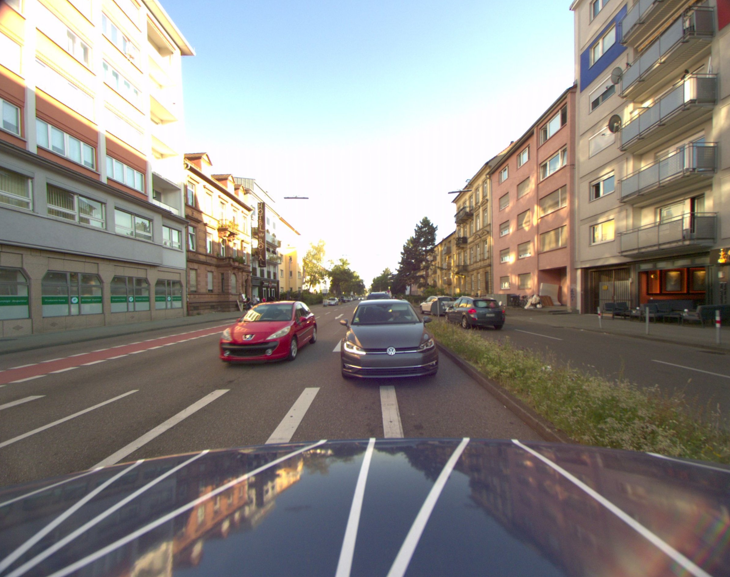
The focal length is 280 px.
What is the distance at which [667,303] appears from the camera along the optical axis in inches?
531

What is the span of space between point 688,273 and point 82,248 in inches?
1264

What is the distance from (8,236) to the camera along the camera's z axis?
39.7 ft

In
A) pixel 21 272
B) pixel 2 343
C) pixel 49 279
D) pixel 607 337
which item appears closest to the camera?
pixel 607 337

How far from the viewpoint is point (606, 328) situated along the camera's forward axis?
40.8ft

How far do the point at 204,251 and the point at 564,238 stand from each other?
30395 millimetres

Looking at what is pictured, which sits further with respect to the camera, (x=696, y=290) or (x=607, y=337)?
(x=696, y=290)

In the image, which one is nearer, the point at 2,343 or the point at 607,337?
the point at 607,337

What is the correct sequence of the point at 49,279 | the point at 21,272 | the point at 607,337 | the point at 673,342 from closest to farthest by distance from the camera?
1. the point at 673,342
2. the point at 607,337
3. the point at 21,272
4. the point at 49,279

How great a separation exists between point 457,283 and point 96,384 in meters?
44.7

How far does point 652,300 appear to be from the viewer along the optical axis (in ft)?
47.4

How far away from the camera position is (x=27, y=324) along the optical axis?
42.4 feet

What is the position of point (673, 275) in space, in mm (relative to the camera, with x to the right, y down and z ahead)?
(16571, -672, 14458)

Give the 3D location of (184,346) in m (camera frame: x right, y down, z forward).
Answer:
(-6.79, 2.19, 10.53)

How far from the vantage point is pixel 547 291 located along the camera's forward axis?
22318 millimetres

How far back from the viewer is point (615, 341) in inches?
379

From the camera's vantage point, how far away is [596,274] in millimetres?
18023

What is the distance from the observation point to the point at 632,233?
14.7 metres

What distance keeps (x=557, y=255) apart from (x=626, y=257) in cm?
595

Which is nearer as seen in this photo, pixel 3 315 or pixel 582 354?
pixel 582 354

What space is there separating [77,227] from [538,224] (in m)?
30.2

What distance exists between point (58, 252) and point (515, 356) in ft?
66.2

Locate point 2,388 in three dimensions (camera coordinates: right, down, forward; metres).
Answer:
(-7.69, 2.13, 6.03)
